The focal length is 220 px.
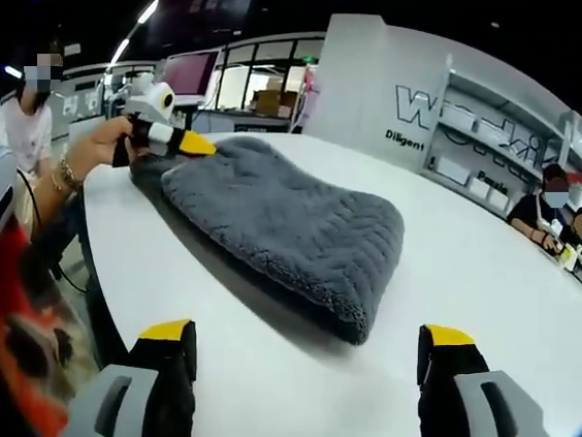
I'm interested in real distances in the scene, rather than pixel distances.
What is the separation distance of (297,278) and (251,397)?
0.267ft

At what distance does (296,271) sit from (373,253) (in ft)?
0.201

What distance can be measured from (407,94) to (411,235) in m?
2.642

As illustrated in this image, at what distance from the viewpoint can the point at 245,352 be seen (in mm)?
118

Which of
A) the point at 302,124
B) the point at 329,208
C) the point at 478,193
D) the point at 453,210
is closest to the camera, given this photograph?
the point at 329,208

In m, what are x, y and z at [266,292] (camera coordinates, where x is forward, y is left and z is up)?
(0.169, 0.020, -0.060)

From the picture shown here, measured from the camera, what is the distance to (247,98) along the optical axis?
3974 mm

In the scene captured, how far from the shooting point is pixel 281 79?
11.274 feet

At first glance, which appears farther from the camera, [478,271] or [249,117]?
[249,117]

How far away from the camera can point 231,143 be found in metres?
0.296

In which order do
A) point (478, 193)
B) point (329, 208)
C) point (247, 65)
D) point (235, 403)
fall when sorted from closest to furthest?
1. point (235, 403)
2. point (329, 208)
3. point (478, 193)
4. point (247, 65)

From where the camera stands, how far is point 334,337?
14.0cm

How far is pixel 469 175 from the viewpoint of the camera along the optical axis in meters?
1.736

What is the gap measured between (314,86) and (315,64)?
99.3 cm

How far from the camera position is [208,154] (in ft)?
0.902

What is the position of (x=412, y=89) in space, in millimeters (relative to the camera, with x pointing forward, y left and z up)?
(2019, -1446, 1598)

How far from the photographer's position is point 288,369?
0.113 m

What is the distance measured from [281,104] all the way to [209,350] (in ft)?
11.089

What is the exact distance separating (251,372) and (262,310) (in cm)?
5.2

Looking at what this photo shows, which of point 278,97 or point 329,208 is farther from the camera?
point 278,97

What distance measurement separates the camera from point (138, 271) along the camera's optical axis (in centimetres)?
15.4

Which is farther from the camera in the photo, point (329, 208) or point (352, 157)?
point (352, 157)

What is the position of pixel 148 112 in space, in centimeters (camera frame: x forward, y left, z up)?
(24.4, 21.3, 15.8)
